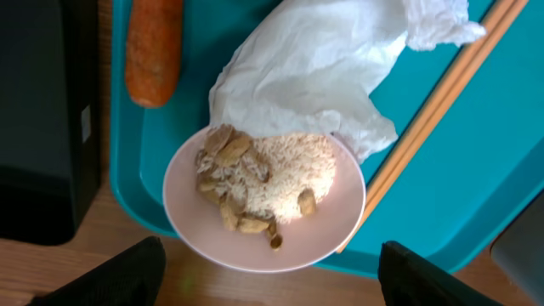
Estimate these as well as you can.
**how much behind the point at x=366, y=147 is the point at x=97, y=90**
38 mm

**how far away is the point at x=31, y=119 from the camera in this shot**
188 mm

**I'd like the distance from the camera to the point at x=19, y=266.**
270 mm

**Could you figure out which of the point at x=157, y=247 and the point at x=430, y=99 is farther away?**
the point at x=430, y=99

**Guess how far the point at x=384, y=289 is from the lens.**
91 mm

